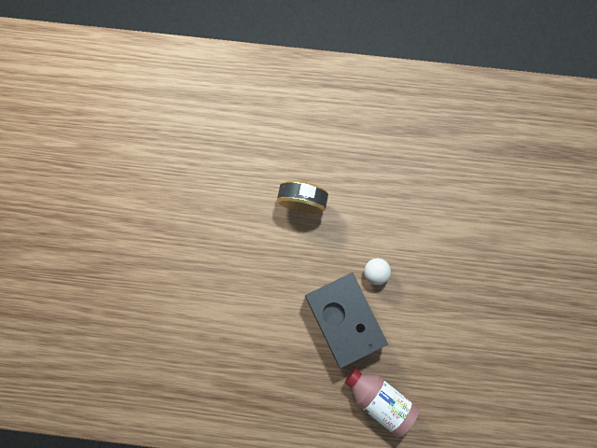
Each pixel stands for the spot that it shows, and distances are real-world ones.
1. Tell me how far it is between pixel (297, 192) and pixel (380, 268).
7 in.
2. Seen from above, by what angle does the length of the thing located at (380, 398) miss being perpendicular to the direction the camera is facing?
38 degrees.
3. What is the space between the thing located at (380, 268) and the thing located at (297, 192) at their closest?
5 in.
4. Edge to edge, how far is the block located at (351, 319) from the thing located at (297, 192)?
5 in.
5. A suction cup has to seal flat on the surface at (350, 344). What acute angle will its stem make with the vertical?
0 degrees.
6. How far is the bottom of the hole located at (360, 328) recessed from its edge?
1 in.
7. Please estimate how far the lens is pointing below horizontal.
79 degrees.
